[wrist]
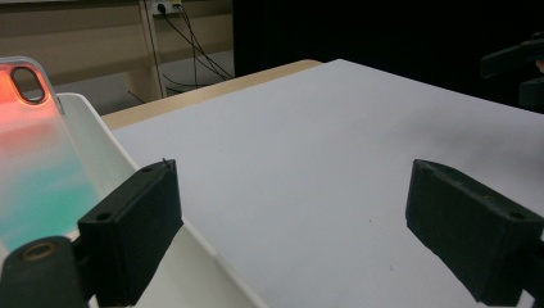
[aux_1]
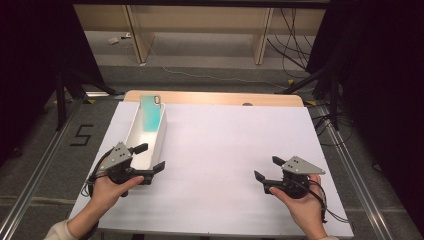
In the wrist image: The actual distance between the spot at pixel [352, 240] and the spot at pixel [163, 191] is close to 19 cm.
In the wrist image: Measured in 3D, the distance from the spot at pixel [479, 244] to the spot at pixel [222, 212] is 21 cm.
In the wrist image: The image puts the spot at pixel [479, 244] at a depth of 7 cm.
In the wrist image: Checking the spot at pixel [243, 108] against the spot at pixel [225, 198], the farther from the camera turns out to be the spot at pixel [243, 108].
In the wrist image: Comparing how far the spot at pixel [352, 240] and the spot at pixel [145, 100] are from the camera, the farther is the spot at pixel [145, 100].
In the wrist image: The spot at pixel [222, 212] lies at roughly 26 cm from the camera.
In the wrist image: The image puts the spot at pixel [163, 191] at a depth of 8 cm.
